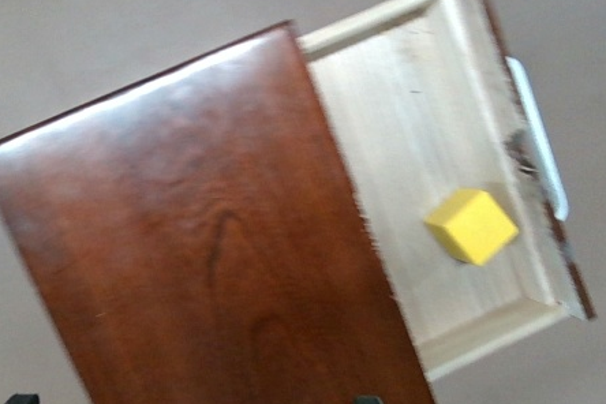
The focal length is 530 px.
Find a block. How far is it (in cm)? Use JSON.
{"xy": [471, 225], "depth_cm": 46.4}
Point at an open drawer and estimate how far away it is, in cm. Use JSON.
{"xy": [444, 150], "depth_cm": 50.2}
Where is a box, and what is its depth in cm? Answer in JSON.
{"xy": [212, 287], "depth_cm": 41.0}
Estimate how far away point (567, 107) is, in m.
0.619
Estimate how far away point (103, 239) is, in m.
0.400
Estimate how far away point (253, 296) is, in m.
0.412
